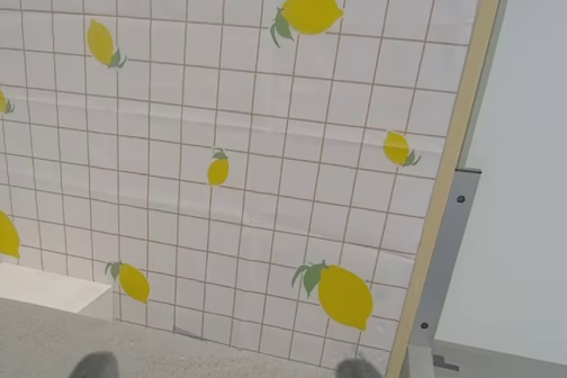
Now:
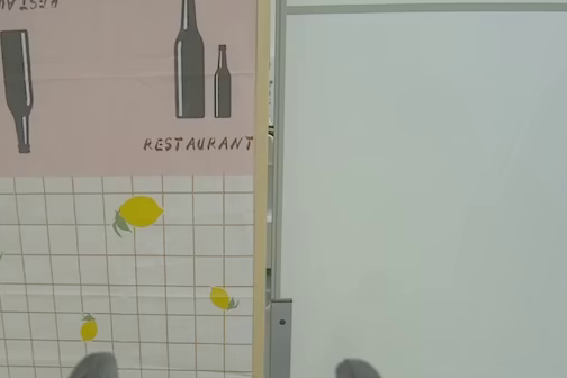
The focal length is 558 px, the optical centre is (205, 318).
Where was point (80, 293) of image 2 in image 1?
[215, 120]
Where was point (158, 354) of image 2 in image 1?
[298, 215]
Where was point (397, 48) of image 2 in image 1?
out of view
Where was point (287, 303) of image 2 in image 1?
[473, 174]
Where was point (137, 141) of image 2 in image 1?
out of view
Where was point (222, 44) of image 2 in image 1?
out of view
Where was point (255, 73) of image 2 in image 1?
out of view
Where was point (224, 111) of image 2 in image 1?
out of view
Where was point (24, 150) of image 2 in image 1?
out of view
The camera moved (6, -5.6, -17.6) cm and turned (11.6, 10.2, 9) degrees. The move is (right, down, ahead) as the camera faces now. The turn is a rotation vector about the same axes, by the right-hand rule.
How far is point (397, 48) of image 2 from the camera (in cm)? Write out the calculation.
In image 1: out of view, so can't triangulate
Depth by eye ≈ 94.1 cm
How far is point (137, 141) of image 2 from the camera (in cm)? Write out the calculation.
In image 1: out of view, so can't triangulate
Depth by eye ≈ 88.4 cm
